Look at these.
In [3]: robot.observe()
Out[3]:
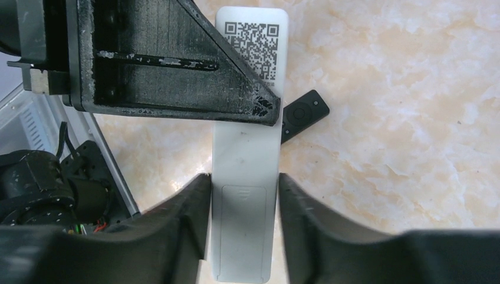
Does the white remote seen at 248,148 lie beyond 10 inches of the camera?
no

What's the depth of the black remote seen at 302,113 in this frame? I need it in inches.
12.7 inches

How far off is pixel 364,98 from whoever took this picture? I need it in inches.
12.6 inches

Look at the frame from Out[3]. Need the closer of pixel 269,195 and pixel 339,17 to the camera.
pixel 269,195

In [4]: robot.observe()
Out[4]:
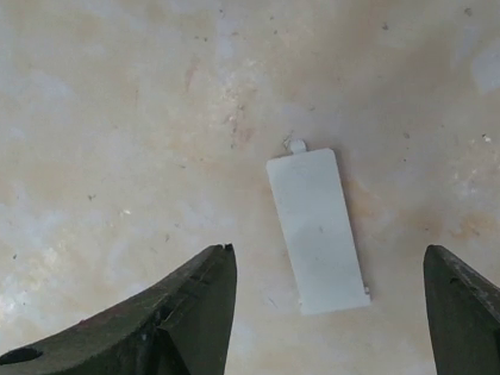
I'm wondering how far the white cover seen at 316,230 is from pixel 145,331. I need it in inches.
4.1 inches

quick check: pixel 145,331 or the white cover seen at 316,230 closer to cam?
pixel 145,331

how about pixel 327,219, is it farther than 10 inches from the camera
no

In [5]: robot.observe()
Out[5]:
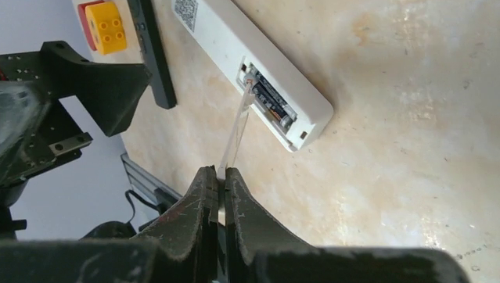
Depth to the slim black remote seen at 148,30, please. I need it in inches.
12.9 inches

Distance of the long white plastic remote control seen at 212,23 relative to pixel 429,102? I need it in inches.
5.4 inches

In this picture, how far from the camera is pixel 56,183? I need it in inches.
26.5 inches

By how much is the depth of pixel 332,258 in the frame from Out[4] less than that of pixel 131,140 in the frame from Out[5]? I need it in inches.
17.0 inches

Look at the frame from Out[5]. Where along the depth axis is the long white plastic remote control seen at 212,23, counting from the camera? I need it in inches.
8.5 inches

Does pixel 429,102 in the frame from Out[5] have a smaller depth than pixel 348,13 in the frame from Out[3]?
yes

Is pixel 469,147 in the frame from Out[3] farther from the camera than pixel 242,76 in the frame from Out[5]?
yes

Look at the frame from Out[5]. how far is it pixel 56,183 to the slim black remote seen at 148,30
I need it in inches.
19.5 inches

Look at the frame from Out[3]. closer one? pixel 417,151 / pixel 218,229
pixel 218,229

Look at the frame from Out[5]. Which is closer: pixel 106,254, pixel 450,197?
pixel 106,254

